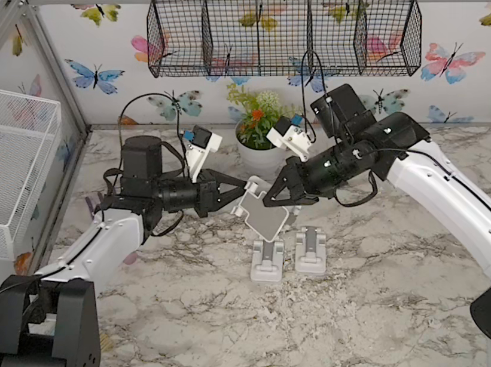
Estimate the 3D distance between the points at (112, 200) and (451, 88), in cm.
90.3
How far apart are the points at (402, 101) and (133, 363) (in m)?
0.899
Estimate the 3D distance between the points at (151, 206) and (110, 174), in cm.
8.6
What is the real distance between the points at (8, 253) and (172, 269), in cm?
35.5
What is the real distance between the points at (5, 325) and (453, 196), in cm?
50.4
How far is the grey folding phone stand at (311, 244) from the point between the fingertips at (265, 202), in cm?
27.0
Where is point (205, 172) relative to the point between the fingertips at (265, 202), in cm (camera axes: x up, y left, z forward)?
5.0, 10.5, 3.3
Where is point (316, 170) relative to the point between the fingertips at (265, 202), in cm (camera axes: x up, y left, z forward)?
5.4, -7.9, -7.6
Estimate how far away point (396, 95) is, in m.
1.205
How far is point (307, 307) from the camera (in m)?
0.917
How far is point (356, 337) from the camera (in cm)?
87.7
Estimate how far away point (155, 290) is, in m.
0.937
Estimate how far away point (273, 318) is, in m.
0.898
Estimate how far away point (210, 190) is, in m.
0.749
